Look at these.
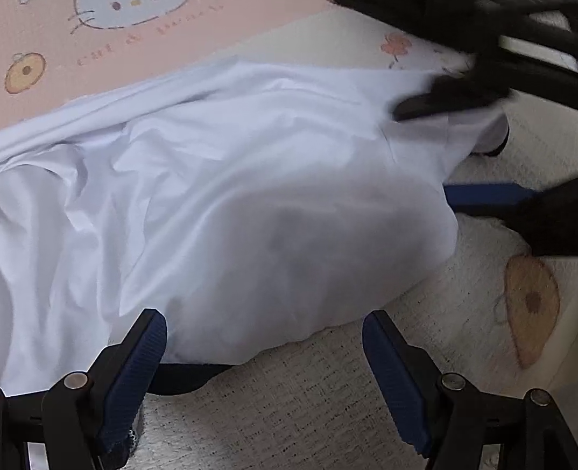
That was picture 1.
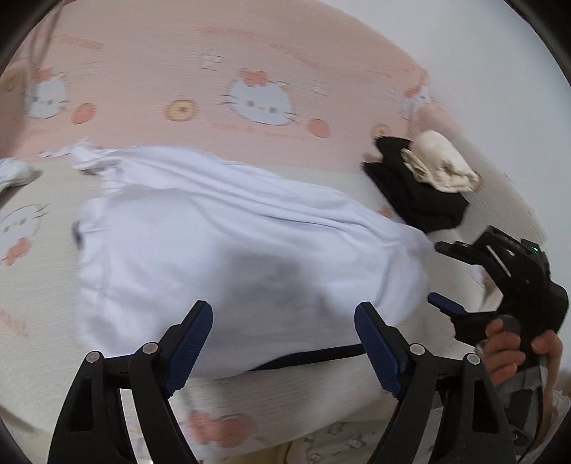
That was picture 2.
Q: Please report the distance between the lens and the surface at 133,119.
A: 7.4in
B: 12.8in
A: B
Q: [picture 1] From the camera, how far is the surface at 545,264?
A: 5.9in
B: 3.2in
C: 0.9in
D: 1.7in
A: A
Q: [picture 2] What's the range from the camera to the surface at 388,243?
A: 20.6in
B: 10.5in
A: B
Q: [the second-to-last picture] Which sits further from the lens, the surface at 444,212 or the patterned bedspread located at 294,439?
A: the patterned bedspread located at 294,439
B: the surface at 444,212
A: B
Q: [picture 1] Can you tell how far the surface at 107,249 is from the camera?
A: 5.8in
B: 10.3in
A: A
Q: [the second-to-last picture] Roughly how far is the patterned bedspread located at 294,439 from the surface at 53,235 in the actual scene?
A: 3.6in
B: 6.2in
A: B
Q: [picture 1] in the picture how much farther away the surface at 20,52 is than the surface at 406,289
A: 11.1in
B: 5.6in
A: B
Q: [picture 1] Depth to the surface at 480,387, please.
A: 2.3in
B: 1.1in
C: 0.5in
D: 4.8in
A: D
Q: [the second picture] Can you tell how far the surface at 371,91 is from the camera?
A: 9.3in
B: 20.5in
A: B
